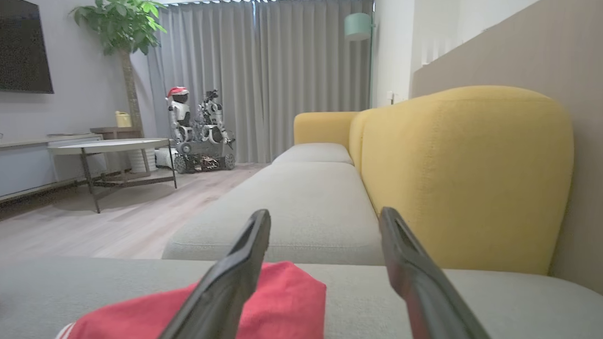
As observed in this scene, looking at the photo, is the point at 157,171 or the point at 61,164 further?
the point at 157,171

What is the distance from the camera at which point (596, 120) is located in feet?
1.468

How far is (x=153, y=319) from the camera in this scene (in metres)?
0.225

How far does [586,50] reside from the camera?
47.9 cm

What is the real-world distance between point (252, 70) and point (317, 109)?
0.987 m

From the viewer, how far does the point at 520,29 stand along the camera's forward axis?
0.682 metres

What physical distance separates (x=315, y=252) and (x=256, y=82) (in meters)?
3.470

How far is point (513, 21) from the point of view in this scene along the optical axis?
27.98 inches

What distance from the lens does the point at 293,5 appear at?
3565 mm

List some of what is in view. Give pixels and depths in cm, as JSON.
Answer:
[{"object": "table", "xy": [111, 149], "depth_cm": 192.4}]

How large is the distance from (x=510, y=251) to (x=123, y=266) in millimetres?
723

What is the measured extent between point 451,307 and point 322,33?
3922 mm

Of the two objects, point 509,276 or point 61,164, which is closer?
point 509,276

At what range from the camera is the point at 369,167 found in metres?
1.192

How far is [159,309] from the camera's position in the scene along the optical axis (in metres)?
0.231

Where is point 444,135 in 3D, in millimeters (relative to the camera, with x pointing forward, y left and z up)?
(492, -266, 64)

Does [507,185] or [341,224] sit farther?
[341,224]

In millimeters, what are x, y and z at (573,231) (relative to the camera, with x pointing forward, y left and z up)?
(471, -533, -118)
